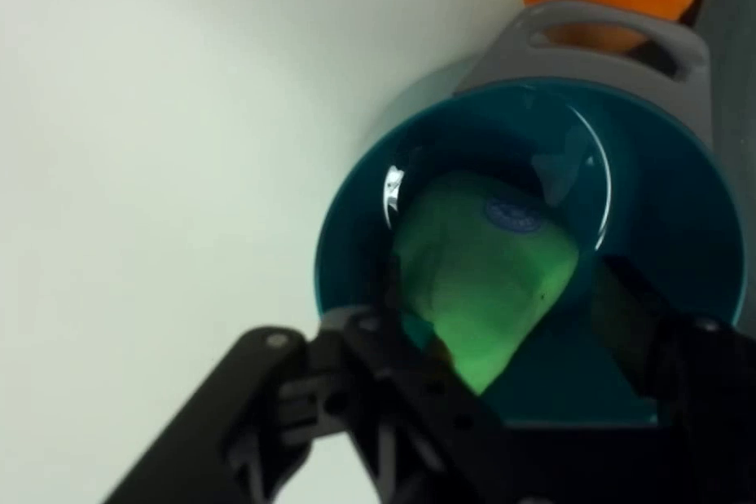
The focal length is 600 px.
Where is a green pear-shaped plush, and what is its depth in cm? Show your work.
Position in the image: (489, 259)
Edge pixels: (406, 210), (538, 322)
Span in the image = sqrt((538 - 406)**2 + (322 - 210)**2) = 173 px
Real span ~ 5.8 cm
Distance from the camera = focal length * real span / span in the image = 600 * 5.8 / 173 = 20.1 cm
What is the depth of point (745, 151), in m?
0.22
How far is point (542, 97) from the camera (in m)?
0.21
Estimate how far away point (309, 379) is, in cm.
11.4
